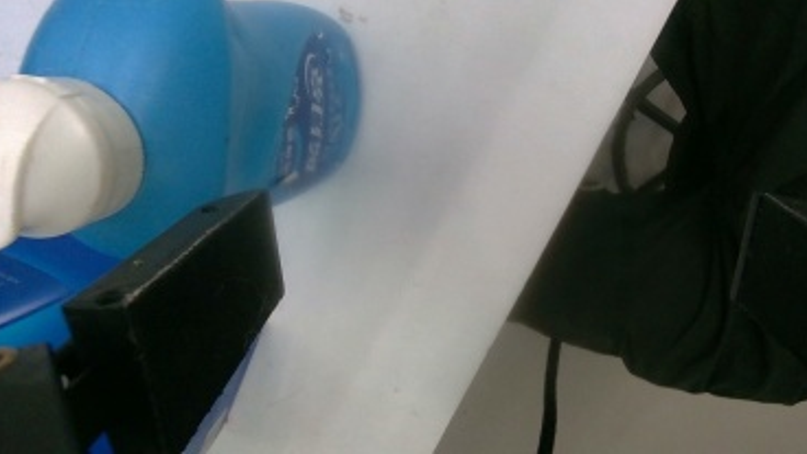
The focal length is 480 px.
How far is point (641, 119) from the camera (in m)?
0.780
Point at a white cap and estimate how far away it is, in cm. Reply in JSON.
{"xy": [53, 159], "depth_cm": 9.2}
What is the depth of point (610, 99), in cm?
27.3
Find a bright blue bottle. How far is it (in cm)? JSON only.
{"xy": [202, 69], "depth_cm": 12.1}
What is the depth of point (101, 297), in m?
0.060
